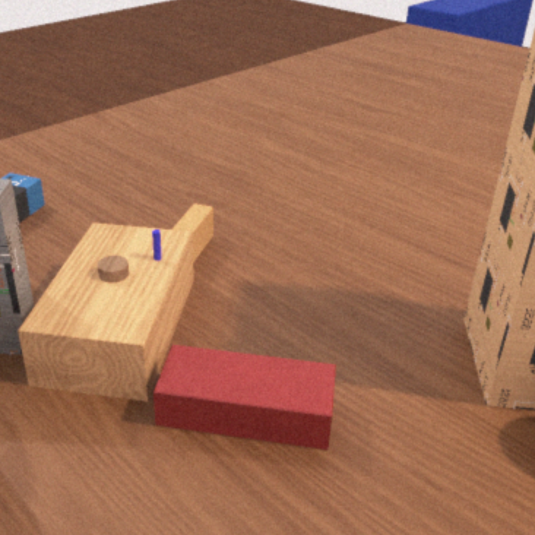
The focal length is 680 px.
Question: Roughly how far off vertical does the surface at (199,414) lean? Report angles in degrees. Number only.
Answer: 0

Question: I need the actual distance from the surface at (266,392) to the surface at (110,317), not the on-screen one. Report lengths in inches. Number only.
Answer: 4.4

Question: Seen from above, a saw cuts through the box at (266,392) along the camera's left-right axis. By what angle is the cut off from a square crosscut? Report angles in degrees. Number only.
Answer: 84

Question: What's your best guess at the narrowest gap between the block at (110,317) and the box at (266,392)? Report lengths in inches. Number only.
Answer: 0.4

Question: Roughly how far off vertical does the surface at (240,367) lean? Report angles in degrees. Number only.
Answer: 90

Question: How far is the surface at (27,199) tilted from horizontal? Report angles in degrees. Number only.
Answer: 89

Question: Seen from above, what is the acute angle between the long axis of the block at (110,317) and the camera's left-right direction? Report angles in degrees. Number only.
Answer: 83

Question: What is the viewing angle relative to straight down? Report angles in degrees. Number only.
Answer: 57

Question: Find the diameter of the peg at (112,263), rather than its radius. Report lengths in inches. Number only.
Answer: 0.8

